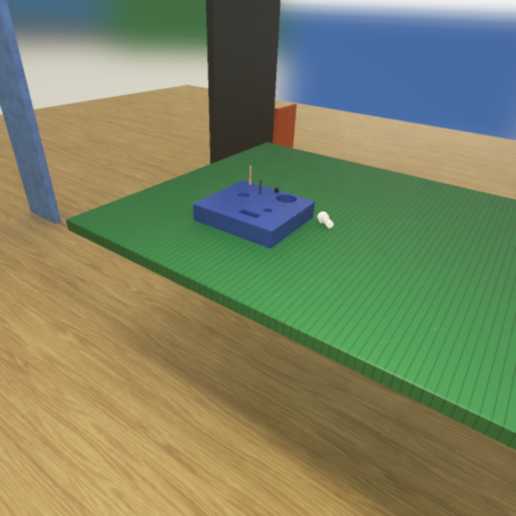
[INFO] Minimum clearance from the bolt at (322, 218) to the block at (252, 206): 0.7in
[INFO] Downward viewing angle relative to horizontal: 32°
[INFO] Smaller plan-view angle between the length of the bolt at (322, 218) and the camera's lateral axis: 73°
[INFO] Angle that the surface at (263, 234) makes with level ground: 90°
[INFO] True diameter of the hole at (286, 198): 1.9in
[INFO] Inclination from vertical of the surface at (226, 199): 90°
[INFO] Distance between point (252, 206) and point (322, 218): 6.5in
